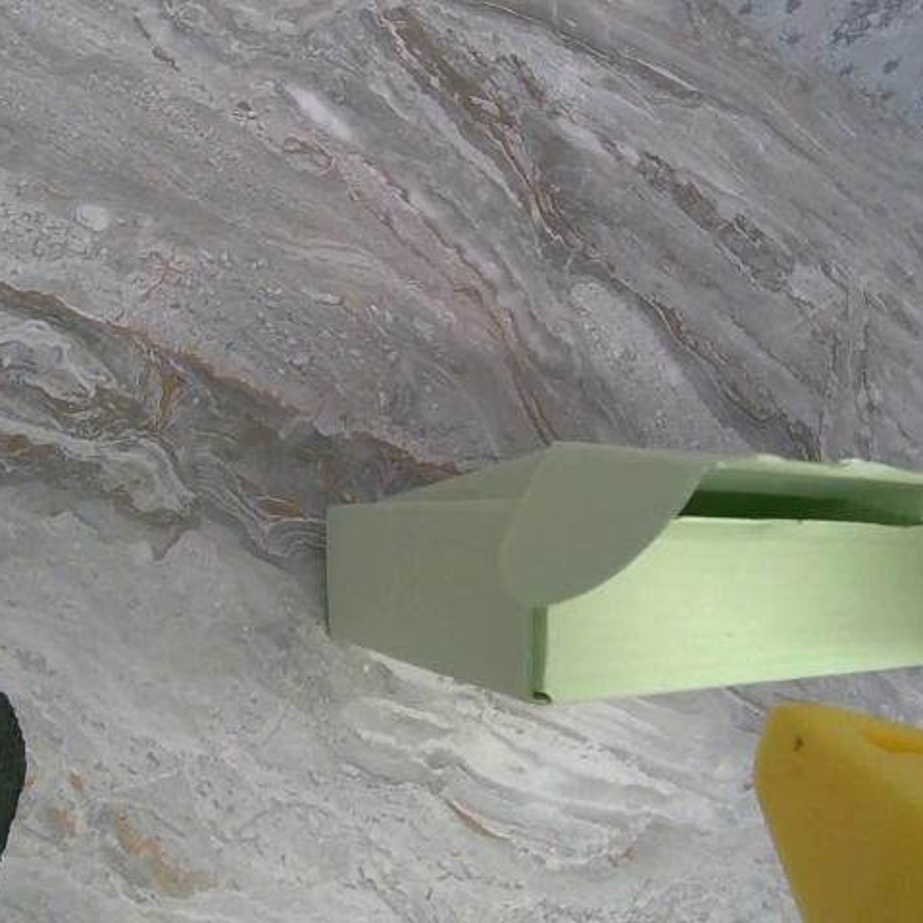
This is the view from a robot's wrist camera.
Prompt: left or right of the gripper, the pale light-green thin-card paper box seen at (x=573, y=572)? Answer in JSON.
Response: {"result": "right"}

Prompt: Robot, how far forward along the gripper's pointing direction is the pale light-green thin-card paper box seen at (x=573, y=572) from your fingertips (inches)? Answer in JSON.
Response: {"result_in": 1.8}

